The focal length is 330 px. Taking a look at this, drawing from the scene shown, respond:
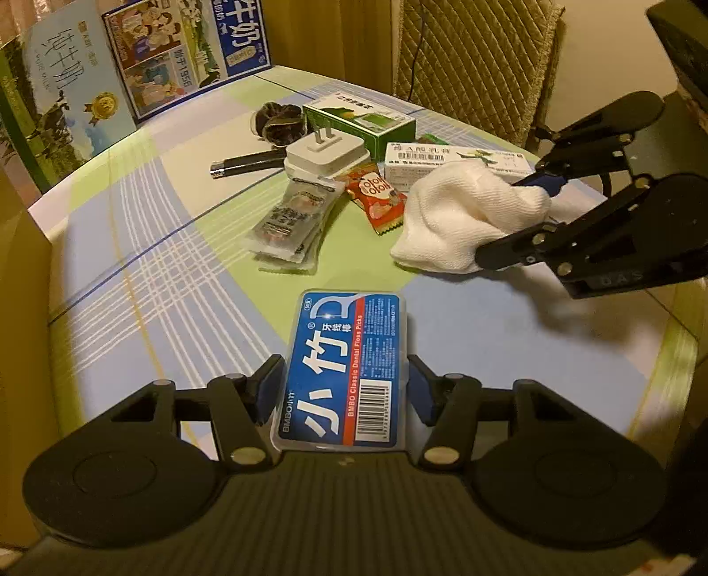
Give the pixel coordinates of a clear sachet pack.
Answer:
(292, 222)

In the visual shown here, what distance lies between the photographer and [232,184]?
0.294 meters

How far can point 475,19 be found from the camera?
538 millimetres

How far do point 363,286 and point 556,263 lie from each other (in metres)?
0.117

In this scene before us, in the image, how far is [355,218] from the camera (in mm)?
249

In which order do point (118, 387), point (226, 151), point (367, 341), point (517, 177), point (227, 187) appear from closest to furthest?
point (367, 341), point (118, 387), point (517, 177), point (227, 187), point (226, 151)

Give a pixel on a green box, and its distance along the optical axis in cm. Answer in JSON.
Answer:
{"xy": [359, 118], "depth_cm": 29.7}

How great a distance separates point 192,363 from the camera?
181 mm

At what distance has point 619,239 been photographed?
0.100 m

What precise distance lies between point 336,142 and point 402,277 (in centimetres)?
14.3

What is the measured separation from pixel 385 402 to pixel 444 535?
0.291ft

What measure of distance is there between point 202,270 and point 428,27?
813mm

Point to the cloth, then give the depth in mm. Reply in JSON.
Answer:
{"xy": [465, 217], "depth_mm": 179}

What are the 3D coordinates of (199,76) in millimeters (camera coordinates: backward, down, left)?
(-470, -367, 263)

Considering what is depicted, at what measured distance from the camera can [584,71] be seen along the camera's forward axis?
47.1 cm

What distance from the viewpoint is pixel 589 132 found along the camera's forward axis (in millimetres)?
144

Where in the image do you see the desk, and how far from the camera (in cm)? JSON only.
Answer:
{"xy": [146, 284], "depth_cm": 22.5}

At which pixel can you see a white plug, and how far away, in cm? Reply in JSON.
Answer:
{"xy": [328, 153], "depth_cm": 26.6}

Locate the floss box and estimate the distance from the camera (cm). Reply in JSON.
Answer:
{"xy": [343, 372], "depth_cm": 13.7}

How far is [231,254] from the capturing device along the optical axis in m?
0.236

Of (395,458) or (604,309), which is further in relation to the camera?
(604,309)

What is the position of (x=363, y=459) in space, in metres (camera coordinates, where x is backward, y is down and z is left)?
(-0.060, 0.036, -0.004)

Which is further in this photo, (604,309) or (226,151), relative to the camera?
(226,151)
